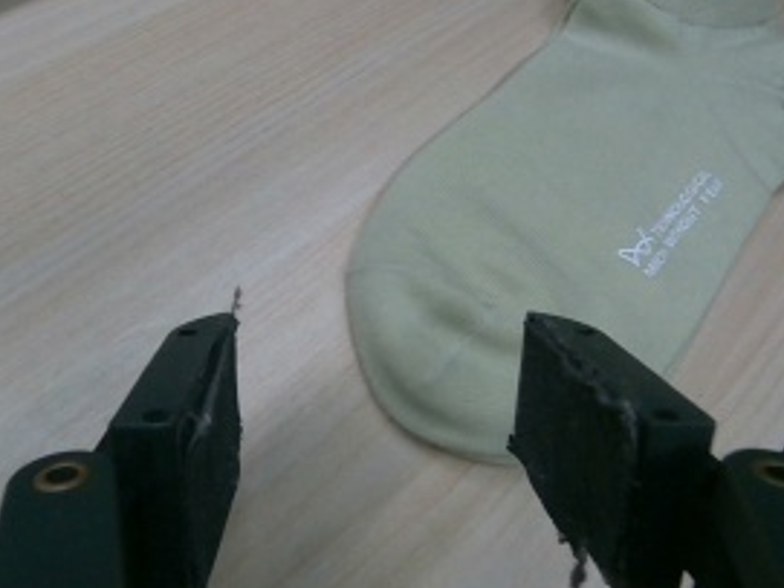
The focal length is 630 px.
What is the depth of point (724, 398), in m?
0.15
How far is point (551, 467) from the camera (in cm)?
8.9
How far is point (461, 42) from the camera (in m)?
0.19
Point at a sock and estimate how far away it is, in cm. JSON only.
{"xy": [574, 207], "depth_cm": 16.7}
